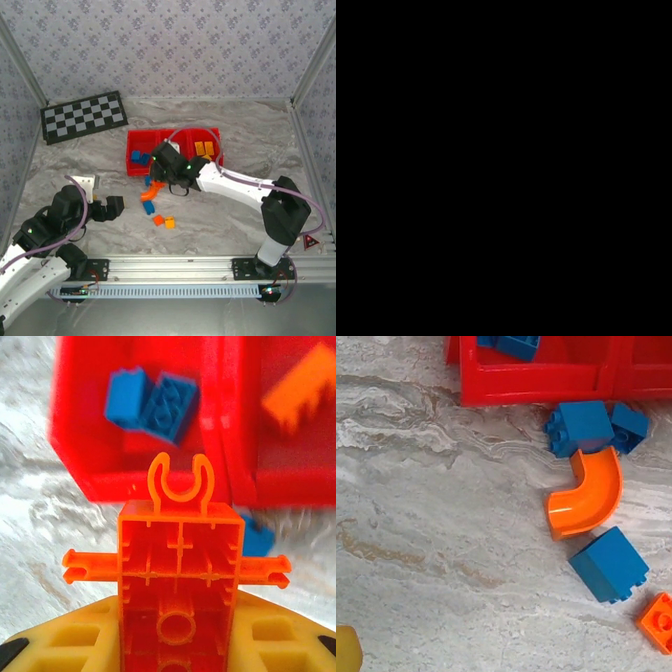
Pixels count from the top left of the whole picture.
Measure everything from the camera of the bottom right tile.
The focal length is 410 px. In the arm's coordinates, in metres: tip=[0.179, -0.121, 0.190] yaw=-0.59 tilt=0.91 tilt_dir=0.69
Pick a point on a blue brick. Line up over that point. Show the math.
Blue brick: pixel (607, 565)
Where the gripper would land: (459, 664)
Gap right in the picture: about 0.087 m
Gap up in the picture: about 0.061 m
Picture right, in the arm's axes = (cos(yaw), sin(yaw)) = (cos(-0.59), sin(-0.59)) = (0.831, -0.556)
Picture up, in the arm's axes = (-sin(yaw), cos(yaw)) = (0.556, 0.831)
Move = gap right * picture right + gap up * picture up = 0.087 * (0.831, -0.556) + 0.061 * (0.556, 0.831) = (0.106, 0.002) m
Target = tip + move = (0.179, -0.121) + (0.106, 0.002) = (0.285, -0.119) m
Distance to move = sqrt(0.106^2 + 0.002^2) = 0.106 m
Already lined up (within 0.02 m)? 0.106 >= 0.02, so no
